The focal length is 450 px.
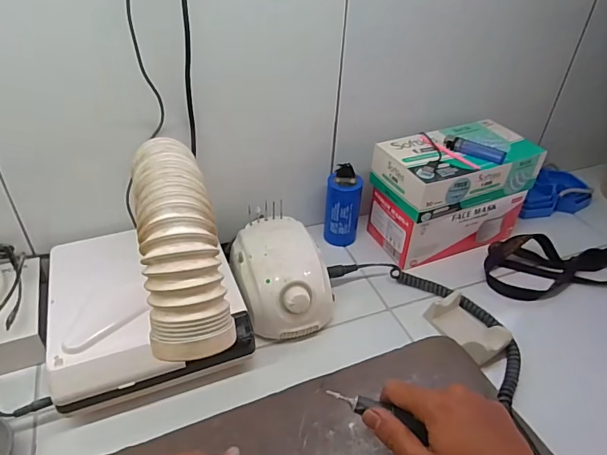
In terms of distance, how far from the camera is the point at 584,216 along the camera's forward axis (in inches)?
29.38

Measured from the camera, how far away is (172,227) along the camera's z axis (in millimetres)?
318

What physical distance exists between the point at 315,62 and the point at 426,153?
0.612ft

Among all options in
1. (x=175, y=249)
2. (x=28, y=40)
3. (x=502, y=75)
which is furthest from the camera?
(x=502, y=75)

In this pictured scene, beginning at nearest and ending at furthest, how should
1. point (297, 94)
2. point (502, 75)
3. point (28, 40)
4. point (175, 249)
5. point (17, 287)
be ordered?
point (175, 249) → point (28, 40) → point (17, 287) → point (297, 94) → point (502, 75)

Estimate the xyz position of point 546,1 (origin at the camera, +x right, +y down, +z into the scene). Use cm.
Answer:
(36.2, -33.7, 66.7)

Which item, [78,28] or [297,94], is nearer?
[78,28]

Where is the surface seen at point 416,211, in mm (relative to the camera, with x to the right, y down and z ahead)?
(143, -20, 567)

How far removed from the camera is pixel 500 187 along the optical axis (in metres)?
0.613

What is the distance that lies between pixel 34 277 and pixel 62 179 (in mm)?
120

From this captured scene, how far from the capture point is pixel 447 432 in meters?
0.358

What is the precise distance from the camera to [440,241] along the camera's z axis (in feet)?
2.005

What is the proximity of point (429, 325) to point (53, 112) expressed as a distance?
50.1 centimetres

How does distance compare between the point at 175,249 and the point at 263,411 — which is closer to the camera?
the point at 175,249

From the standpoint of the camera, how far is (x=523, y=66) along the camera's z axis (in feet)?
2.365

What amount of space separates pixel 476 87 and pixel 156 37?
0.531 metres

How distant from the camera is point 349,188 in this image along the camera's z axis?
61.7 centimetres

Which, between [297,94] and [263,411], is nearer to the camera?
[263,411]

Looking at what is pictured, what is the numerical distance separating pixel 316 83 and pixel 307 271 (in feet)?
0.813

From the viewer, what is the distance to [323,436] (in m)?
0.432

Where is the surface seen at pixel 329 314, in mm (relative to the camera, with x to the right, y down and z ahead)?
(31, 104, 533)

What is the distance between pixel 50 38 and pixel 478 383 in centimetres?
57.5

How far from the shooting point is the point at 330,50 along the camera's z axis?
55.7cm
